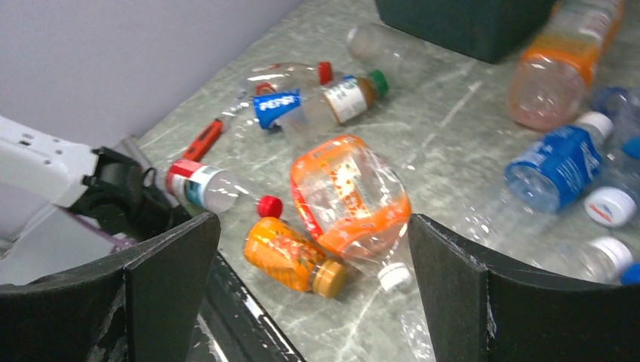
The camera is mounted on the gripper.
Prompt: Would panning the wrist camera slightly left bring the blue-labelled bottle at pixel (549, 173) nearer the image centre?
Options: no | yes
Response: no

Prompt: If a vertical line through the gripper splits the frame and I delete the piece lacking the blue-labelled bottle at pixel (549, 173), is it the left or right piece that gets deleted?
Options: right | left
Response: left

